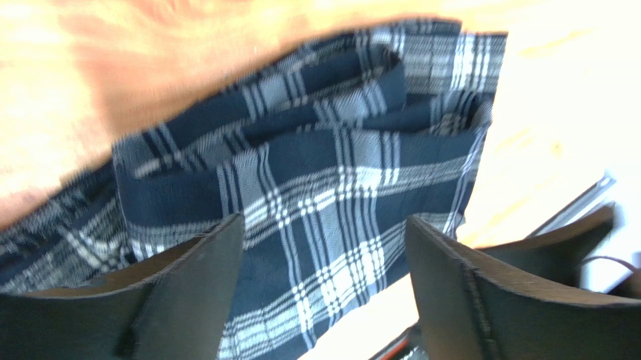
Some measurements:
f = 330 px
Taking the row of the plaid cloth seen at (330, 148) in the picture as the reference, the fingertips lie below it.
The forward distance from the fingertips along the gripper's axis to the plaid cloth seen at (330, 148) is 2 inches.
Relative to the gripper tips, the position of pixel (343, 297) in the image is lower.
